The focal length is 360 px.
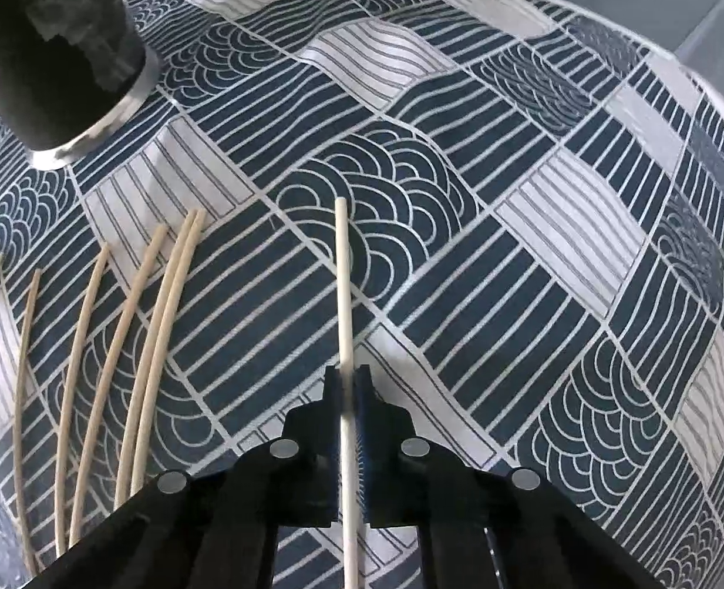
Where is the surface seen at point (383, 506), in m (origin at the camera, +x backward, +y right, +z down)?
(-0.069, 0.005, 0.046)

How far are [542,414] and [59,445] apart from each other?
0.211m

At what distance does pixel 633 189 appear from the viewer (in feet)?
0.547

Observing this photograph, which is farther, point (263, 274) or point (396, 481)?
point (263, 274)

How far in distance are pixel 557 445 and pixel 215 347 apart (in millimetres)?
145

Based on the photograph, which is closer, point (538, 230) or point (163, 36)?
point (538, 230)

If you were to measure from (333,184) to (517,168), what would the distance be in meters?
0.093

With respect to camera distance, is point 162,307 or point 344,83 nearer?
point 162,307

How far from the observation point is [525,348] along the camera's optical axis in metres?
0.136

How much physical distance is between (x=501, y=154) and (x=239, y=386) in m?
0.162

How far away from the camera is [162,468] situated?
0.378 ft

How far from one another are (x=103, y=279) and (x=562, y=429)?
0.213 metres

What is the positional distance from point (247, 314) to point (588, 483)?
16.4 cm

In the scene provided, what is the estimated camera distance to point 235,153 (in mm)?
157

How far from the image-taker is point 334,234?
0.146 m

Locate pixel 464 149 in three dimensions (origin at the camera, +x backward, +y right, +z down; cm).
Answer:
(-16.3, 5.1, -7.1)

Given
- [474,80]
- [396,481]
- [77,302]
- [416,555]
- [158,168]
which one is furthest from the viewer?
[474,80]

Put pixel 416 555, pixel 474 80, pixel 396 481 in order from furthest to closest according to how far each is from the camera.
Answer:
pixel 474 80, pixel 416 555, pixel 396 481

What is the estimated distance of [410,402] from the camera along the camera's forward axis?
0.421ft

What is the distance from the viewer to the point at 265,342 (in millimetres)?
132

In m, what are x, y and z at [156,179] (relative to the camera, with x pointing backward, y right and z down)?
(-0.151, -0.101, -0.057)

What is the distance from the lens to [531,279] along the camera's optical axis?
0.145 meters

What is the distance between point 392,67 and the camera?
179 millimetres
